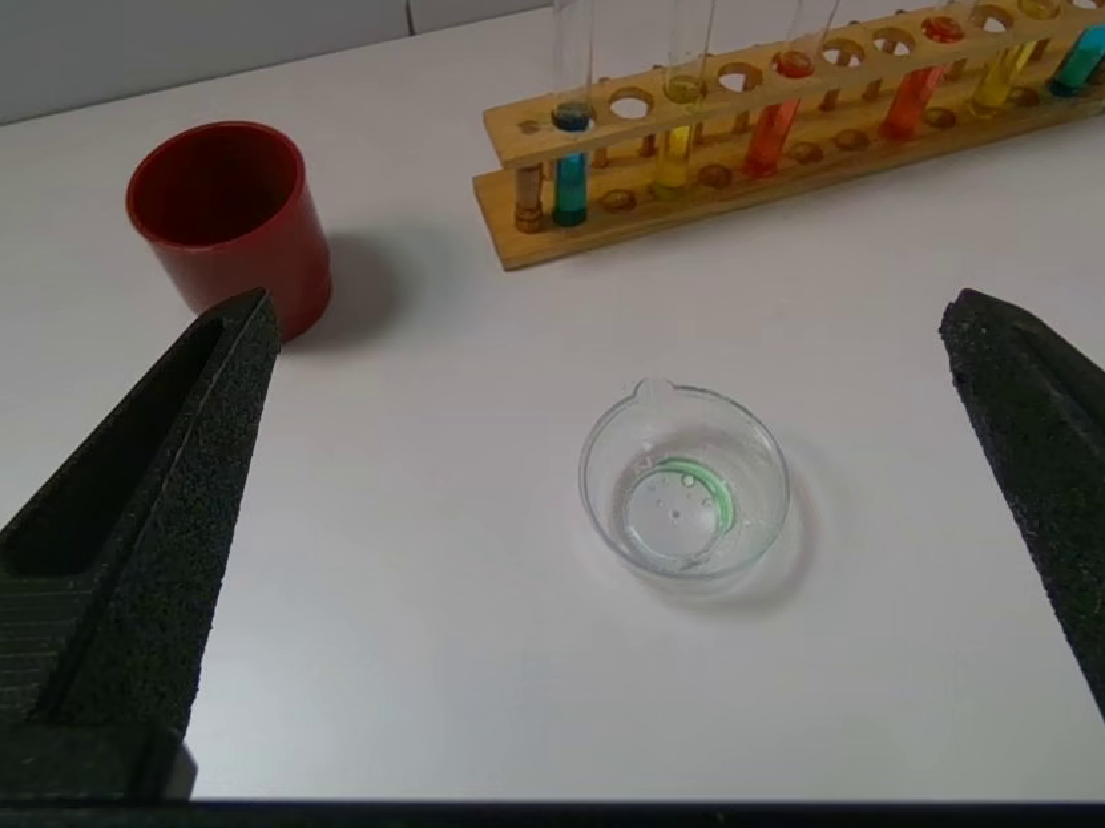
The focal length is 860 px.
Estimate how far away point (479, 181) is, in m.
0.493
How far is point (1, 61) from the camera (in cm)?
52.0
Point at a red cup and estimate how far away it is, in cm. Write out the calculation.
Location: (221, 201)
Edges: (180, 134), (310, 325)
Size in pixels = sqrt((310 - 180)^2 + (325 - 134)^2) = 231 px
Physical size ≈ 11.1 cm
Distance from the camera = focal length * physical size / size in pixels = 860 * 11.1 / 231 = 41.3 cm
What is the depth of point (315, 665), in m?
0.362
